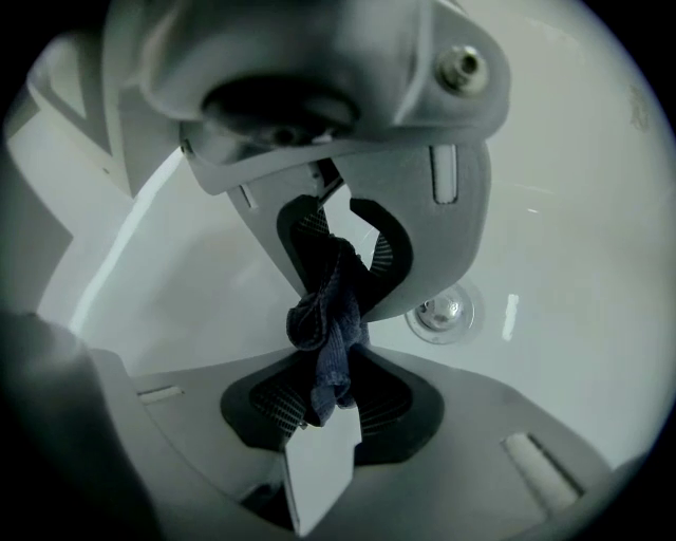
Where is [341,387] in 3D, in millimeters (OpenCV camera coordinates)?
(2, 59, 68)

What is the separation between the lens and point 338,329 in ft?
0.259

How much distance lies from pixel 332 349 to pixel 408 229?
0.214 feet

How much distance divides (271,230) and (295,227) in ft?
0.046

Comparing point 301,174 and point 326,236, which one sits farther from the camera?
point 326,236

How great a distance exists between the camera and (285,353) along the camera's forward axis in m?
0.072

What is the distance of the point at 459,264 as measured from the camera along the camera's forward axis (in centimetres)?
6.4

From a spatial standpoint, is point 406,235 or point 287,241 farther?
point 287,241

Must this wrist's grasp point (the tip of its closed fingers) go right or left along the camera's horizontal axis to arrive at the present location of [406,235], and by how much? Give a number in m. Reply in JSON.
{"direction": "right", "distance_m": 0.036}

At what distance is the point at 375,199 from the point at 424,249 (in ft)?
0.103

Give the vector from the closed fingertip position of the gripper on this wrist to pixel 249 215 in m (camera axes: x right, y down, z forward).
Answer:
(-0.045, -0.084, -0.021)

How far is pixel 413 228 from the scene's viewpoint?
0.204 ft

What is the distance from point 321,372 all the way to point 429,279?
0.070m

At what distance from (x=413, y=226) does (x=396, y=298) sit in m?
0.048

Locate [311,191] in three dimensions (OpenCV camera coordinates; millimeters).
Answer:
(-12, -34, 66)

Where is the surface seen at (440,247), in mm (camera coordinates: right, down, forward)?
(45, -9, 63)

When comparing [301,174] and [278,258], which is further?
[278,258]

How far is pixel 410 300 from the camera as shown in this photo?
3.55 inches

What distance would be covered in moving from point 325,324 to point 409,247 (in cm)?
5.4

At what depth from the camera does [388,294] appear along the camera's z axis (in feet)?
0.306

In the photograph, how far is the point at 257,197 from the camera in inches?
2.97

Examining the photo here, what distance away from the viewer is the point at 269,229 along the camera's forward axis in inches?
3.50

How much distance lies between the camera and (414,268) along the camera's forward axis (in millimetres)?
74

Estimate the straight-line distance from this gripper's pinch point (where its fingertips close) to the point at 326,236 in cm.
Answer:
7.6
